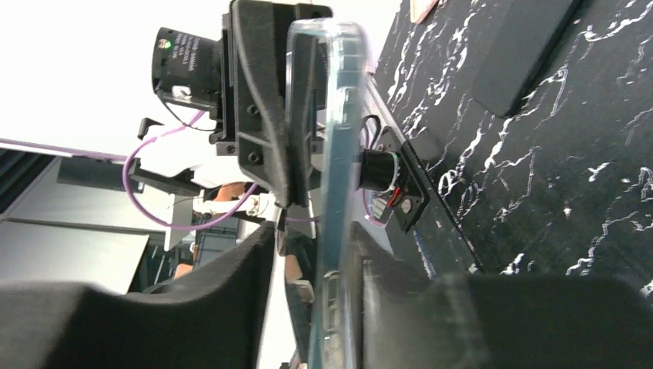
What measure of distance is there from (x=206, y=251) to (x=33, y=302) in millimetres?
2838

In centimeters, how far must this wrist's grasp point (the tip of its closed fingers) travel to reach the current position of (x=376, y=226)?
43.3

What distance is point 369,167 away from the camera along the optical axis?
49.4 cm

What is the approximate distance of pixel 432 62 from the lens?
46.9cm

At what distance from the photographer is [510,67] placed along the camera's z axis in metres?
0.313

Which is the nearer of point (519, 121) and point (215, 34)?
point (519, 121)

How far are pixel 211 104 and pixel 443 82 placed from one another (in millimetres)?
302

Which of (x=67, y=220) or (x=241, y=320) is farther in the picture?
(x=67, y=220)

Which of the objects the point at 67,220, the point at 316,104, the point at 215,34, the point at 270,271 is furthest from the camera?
the point at 67,220

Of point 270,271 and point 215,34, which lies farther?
point 215,34

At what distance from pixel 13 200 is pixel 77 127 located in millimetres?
3130

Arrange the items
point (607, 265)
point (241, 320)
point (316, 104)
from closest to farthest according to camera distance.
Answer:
point (241, 320) → point (316, 104) → point (607, 265)

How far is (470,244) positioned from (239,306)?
31.0 centimetres

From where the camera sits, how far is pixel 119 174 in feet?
2.949

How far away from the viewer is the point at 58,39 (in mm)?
605

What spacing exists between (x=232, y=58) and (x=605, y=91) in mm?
257

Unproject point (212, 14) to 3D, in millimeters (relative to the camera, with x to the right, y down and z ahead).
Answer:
(-210, -319, 609)

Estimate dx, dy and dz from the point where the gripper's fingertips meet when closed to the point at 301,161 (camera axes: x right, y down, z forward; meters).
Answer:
(-0.004, -0.030, 0.012)

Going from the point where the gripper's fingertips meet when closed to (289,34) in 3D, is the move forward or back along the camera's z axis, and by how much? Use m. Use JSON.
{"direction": "forward", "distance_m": 0.024}

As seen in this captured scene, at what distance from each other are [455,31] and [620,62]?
0.761 ft

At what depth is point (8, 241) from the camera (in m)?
2.725

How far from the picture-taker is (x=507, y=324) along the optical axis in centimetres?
3.1

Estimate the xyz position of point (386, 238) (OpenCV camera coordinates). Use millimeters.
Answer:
(95, 81, 530)

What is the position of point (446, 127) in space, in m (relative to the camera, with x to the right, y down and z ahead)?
(0.148, -0.075, 0.414)

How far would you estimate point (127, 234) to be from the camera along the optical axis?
2975mm

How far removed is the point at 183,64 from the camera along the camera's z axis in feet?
0.837

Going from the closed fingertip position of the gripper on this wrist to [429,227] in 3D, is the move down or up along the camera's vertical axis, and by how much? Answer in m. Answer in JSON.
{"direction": "down", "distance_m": 0.033}
